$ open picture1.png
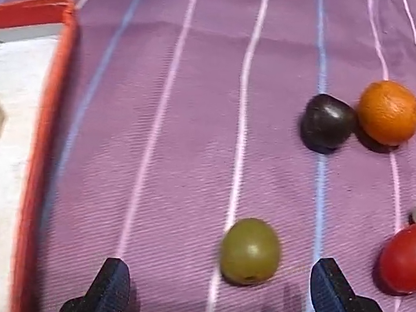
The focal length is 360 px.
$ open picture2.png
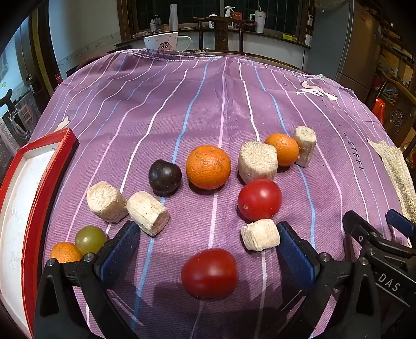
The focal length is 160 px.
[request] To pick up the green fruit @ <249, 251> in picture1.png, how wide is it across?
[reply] 2.5 cm
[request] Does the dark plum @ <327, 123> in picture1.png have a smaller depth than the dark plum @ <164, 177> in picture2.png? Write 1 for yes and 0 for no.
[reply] 0
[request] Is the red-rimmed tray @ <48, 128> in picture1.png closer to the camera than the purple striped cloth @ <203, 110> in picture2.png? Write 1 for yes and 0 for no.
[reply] 1
